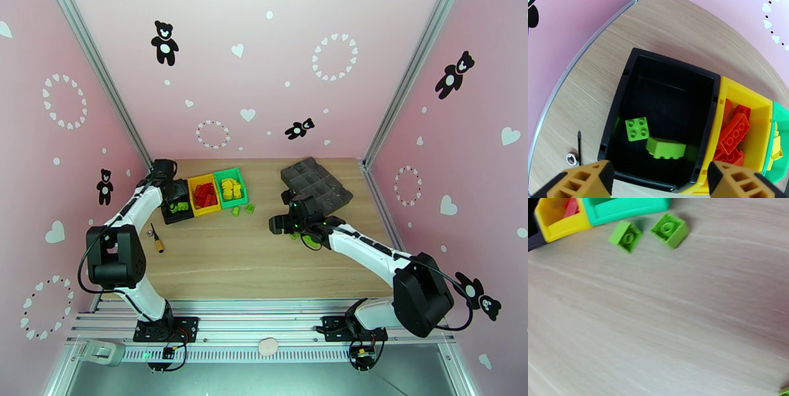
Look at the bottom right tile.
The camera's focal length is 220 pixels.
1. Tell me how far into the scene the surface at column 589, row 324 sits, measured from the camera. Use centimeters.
29 centimeters.
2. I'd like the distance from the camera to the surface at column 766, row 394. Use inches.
7 inches.
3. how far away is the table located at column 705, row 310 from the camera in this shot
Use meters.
0.22 meters.
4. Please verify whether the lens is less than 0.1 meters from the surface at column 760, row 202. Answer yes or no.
No.
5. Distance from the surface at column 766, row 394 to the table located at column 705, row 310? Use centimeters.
10 centimeters.
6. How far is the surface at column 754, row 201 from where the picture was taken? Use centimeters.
23 centimeters.
